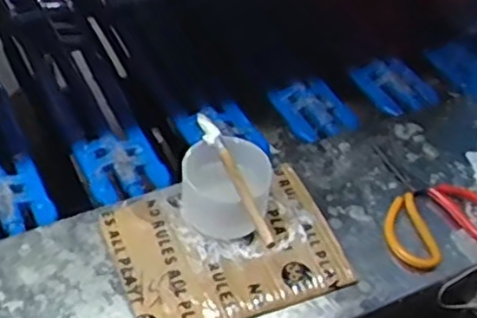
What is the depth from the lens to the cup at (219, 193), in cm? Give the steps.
Edges: (227, 136), (227, 240)
True size across the view ~ 11.1 cm
Apparent size = 240 - 136 = 104 px
Focal length ~ 680 px
Distance from the camera = focal length * true size / apparent size = 680 * 11.1 / 104 = 72.6 cm
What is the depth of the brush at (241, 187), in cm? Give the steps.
Edges: (198, 113), (273, 244)
True size across the view ~ 15.1 cm
Apparent size = sqrt((273 - 198)**2 + (244 - 113)**2) = 151 px
Distance from the camera = focal length * true size / apparent size = 680 * 15.1 / 151 = 68.0 cm
